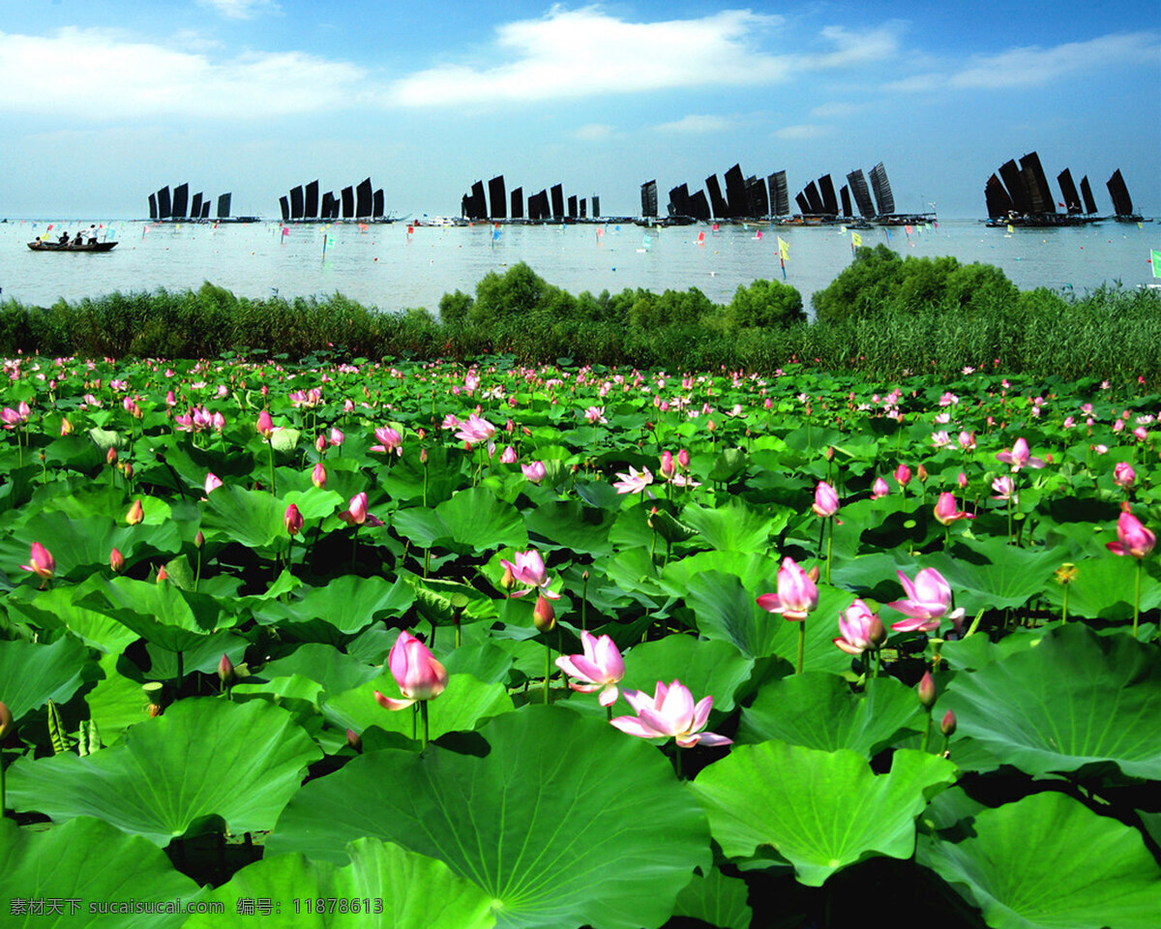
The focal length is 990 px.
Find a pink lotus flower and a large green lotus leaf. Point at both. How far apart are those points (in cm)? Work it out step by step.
Pink lotus flower: pixel (669, 716), depth ~ 167.0 cm
Large green lotus leaf: pixel (818, 803), depth ~ 166.8 cm
Difference in the image plane ~ 28.9 cm
Depth difference = 167.0 - 166.8 = 0.2 cm
Distance = sqrt(difference in the image plane**2 + depth difference**2) = sqrt(28.9**2 + 0.2**2) = 28.9 cm
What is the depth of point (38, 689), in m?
1.719
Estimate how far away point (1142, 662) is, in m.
1.720
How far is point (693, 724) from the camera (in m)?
1.674
